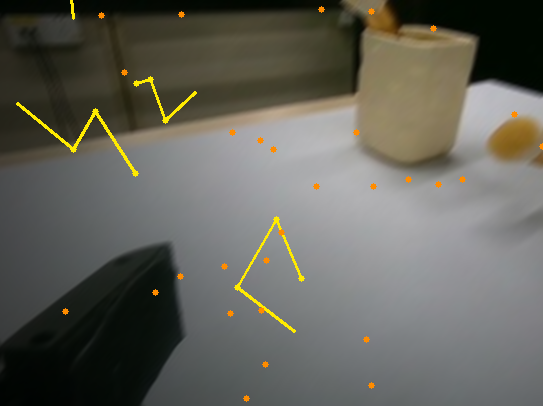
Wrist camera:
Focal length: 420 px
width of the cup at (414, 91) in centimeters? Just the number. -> 10
